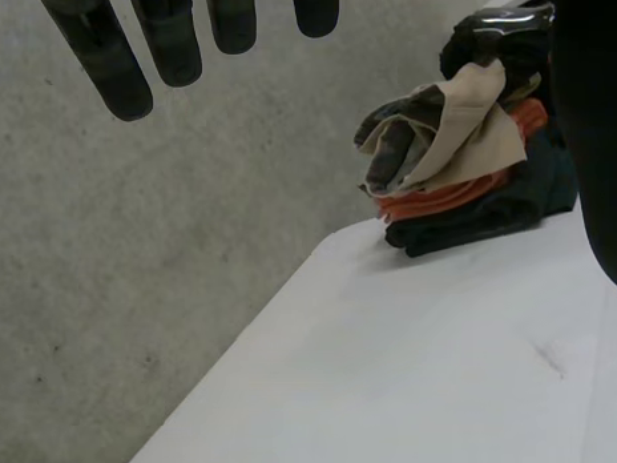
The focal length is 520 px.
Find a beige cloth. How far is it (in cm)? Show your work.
Position in the image: (468, 140)
Endpoints: (423, 87), (450, 183)
Apparent size = √((450 - 423)² + (183 - 87)²) = 100 px
Real size ≈ 11.1 cm
Depth = focal length × real size / apparent size = 520 × 11.1 / 100 = 57.7 cm
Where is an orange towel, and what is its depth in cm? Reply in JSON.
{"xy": [529, 116], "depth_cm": 60.0}
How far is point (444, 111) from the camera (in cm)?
54.6
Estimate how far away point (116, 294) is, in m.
0.69
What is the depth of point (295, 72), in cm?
106.0
